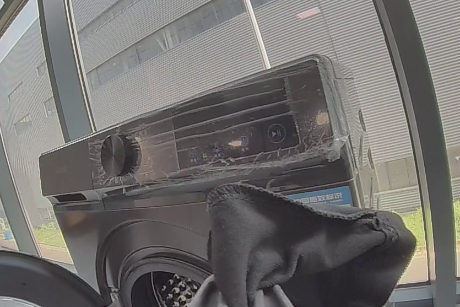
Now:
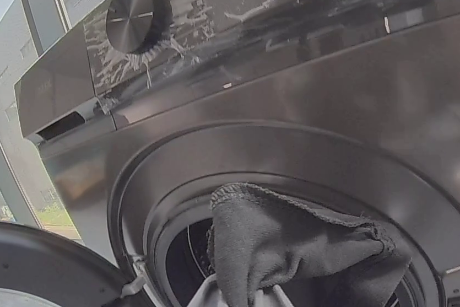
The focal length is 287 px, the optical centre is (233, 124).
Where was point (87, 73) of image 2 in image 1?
[89, 173]
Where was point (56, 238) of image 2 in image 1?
[57, 268]
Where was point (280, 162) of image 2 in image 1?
[190, 248]
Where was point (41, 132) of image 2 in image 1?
[56, 197]
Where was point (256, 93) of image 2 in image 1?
[176, 212]
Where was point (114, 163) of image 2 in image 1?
[104, 225]
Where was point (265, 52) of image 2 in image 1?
[179, 194]
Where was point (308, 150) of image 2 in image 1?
[203, 245]
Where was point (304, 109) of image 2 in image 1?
[199, 225]
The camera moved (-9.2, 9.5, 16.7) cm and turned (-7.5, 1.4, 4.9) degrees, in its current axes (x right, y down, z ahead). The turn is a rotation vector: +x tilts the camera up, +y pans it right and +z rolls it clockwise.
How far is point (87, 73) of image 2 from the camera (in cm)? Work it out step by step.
Same point in image 1: (89, 173)
Lens distortion: too large to triangulate
Estimated depth ≈ 26.8 cm
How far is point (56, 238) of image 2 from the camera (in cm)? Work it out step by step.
Same point in image 1: (57, 268)
Lens distortion: too large to triangulate
Estimated depth ≈ 32.0 cm
